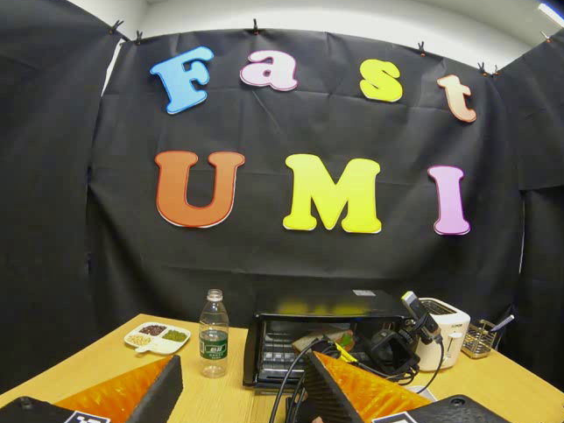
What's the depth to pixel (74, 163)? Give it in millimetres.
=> 705 mm.
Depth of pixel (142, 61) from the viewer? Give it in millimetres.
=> Looks like 893 mm.
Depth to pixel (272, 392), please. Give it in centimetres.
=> It's roughly 42.0 cm from the lens.
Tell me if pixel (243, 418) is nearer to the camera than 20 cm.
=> no
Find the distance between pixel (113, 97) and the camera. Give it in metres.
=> About 0.827 m from the camera.
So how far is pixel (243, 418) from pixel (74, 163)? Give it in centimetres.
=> Roughly 91.2 cm in a straight line.
